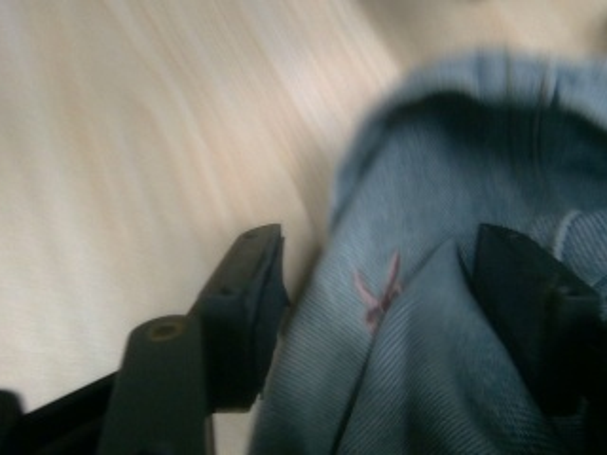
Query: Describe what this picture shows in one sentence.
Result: A black two-fingered gripper is positioned around a fold of blue denim with a small pinkish-red mark on it, lying on a light wood-grain surface.
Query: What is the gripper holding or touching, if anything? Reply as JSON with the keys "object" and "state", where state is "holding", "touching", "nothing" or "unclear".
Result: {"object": "blue denim fabric", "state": "touching"}
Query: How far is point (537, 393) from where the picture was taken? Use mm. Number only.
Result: 70
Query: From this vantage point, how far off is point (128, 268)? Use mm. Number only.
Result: 118
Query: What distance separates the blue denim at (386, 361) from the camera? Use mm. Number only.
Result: 91
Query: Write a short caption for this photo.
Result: Gripper over blue denim fabric
